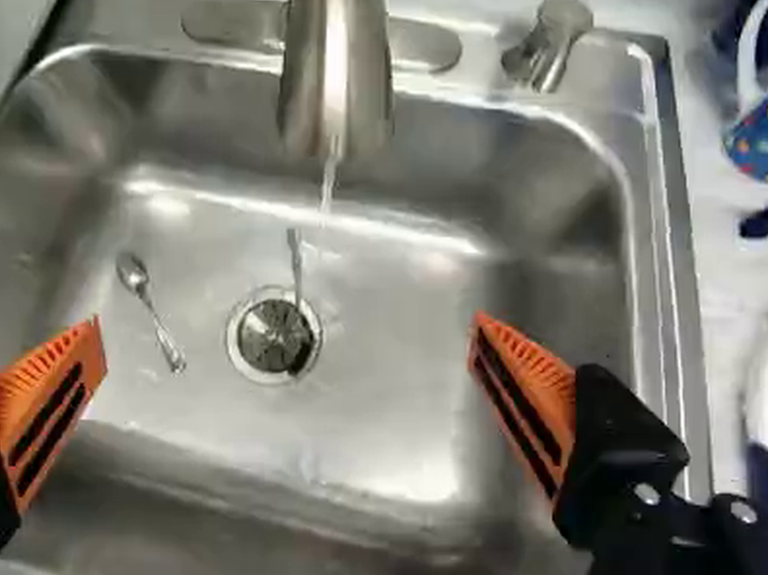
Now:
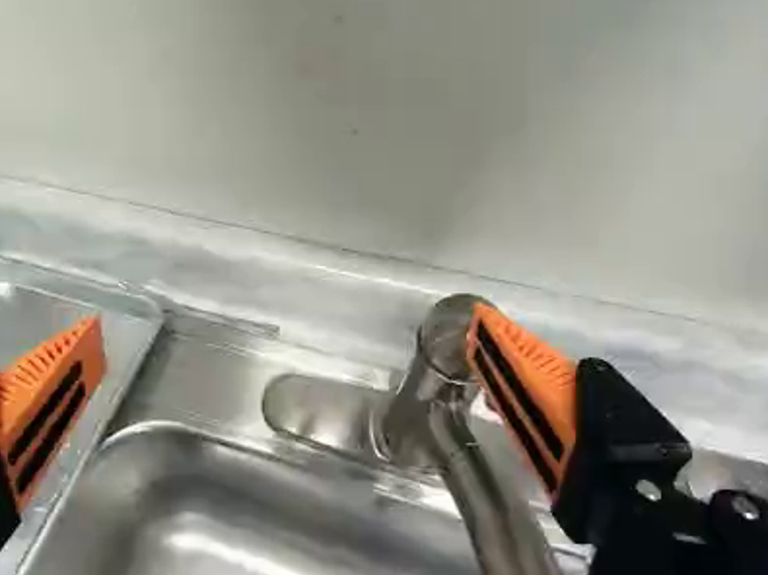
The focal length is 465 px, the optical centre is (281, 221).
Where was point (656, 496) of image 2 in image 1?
on the gripper
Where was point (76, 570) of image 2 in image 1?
[41, 183]
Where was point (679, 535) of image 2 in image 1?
on the gripper
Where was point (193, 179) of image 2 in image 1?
out of view
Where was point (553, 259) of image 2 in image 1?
out of view
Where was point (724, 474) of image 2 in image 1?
[586, 38]
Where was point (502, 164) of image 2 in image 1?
out of view
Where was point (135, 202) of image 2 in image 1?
out of view
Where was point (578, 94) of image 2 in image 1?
out of view
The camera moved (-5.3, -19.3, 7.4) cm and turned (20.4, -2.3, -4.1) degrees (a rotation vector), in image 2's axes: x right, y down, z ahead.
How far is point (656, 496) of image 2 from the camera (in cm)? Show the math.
Match in image 1: it moves with the camera, so can't triangulate
Depth ≈ 10.5 cm
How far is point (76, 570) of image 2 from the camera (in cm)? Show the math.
Match in image 1: (41, 183)
Lens distortion: small
Without the rotation = (41, 183) rotated by (-20.4, 2.3, 4.1) degrees = (55, 334)
Parallax in y = 334 - 570 = -236 px
Pixels from centre = 334 - 221 = 113 px
Depth = (focal length * move down - pixels from centre * move ahead) / parallax = (465 * (-19.3) - 113 * 7.4) / (-236) = (-8974.5 - 836.2) / (-236) = -9810.7 / (-236) = 41.6 cm
